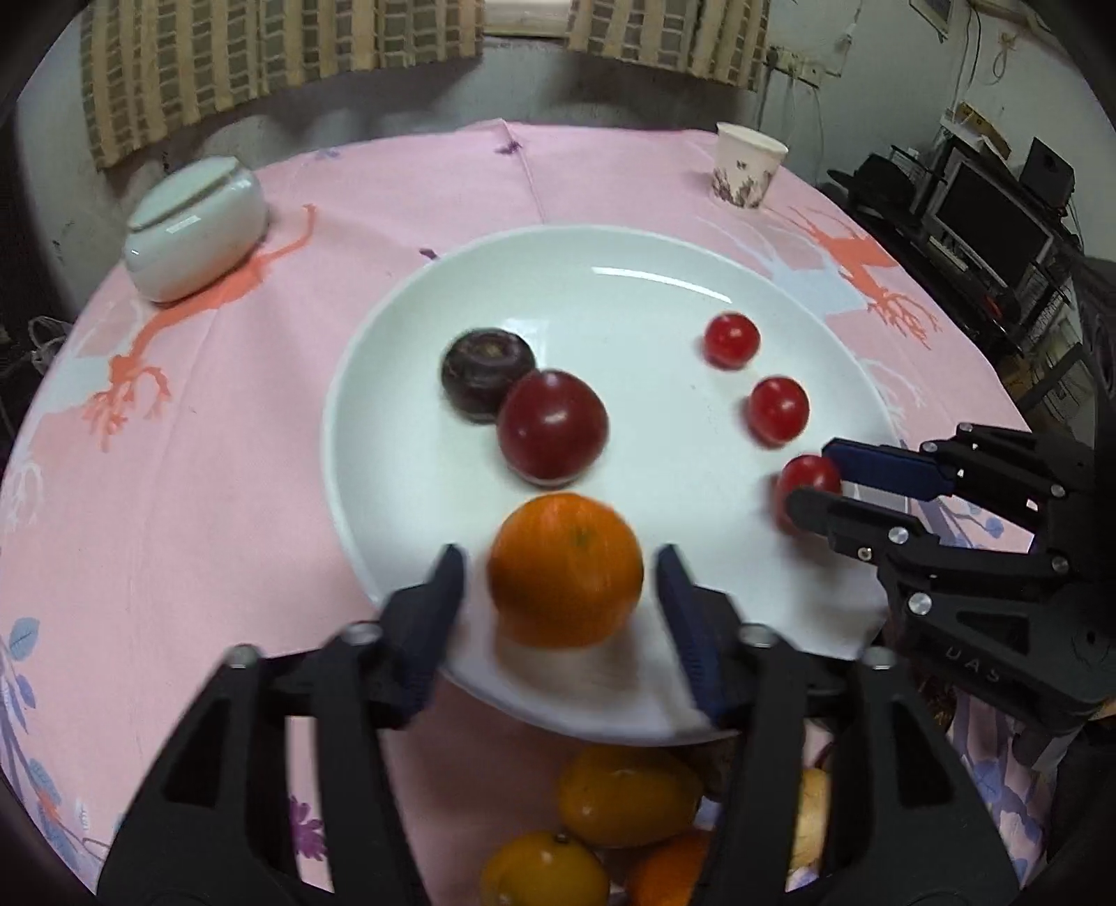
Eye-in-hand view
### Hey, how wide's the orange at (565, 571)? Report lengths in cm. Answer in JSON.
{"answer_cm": 4.3}

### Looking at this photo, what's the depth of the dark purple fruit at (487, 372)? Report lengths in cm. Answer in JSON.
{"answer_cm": 16.7}

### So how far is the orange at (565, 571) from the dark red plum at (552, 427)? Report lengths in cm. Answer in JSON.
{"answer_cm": 5.3}

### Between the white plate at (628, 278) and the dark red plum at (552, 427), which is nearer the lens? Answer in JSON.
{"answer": "dark red plum"}

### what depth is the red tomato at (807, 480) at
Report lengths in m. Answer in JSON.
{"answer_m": 0.144}

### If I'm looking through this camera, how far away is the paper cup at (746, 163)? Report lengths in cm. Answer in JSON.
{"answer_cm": 30.7}

